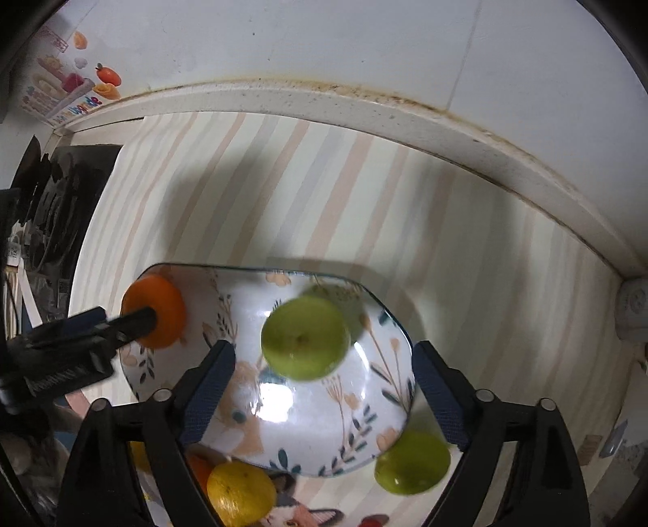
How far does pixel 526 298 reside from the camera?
6.50 inches

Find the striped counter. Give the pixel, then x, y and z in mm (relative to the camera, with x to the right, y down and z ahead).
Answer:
[465,260], at (116, -13, 179)

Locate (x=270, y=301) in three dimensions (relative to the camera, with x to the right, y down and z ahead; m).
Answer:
(-0.039, 0.019, 0.186)

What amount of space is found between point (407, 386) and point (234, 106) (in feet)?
1.029

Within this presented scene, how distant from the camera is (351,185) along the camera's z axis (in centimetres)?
20.0

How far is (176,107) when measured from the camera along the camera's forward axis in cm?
23.9

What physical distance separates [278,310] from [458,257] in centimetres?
14.4

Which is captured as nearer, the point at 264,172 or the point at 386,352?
the point at 386,352

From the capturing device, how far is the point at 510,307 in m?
0.167

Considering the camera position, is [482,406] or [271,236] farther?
[271,236]

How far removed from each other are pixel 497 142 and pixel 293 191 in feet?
0.590

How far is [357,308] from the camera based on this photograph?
0.168 metres

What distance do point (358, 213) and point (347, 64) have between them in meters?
0.126

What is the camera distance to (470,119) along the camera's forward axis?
0.470 ft

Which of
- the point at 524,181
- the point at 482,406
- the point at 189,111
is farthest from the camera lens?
the point at 189,111

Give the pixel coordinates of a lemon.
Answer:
(241, 494)

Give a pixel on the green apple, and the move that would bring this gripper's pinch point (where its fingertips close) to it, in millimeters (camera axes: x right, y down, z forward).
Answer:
(304, 337), offset (-10, -5, -4)

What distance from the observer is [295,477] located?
0.175 metres

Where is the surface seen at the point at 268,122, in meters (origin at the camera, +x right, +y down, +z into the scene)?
(-0.056, -0.160, 0.222)

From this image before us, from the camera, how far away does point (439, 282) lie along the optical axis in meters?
0.180
